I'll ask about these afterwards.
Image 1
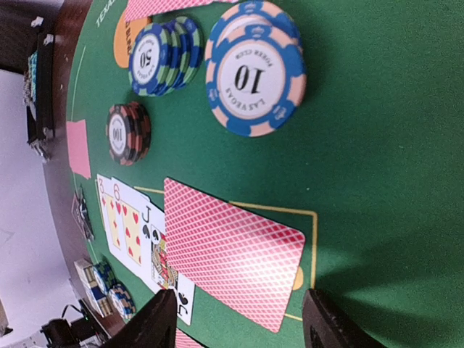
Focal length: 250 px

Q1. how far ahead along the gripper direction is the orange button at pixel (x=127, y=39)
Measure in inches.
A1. ~4 in

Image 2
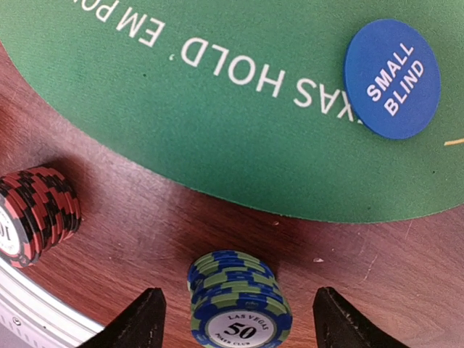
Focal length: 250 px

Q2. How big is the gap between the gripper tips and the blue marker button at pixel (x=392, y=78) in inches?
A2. ~4 in

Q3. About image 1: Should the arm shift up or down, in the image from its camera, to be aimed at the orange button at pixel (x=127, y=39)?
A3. up

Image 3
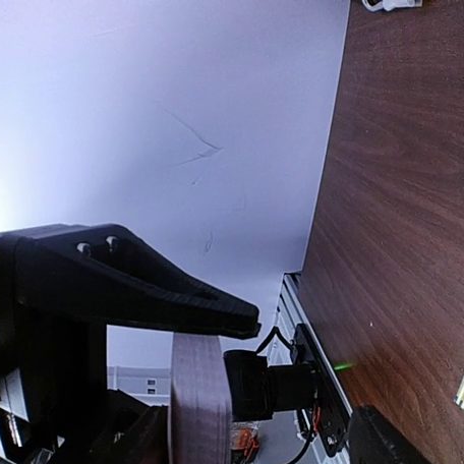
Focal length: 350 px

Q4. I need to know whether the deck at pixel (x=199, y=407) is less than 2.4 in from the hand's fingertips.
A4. yes

